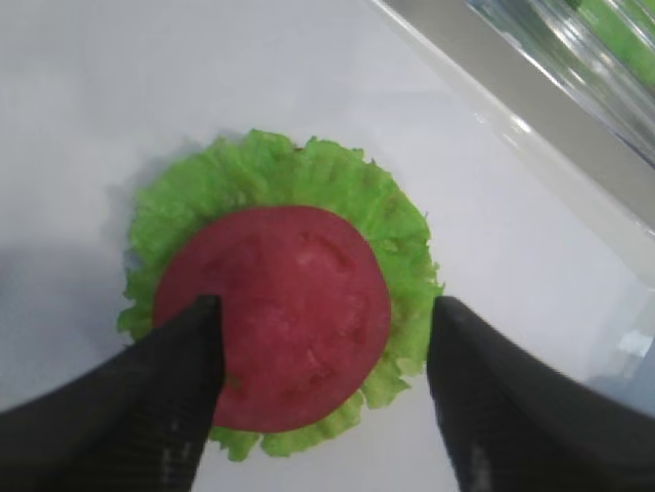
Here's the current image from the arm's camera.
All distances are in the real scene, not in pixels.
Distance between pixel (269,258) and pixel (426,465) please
12.6 cm
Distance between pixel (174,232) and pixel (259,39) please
8.4 cm
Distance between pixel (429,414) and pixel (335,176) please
11.7 cm
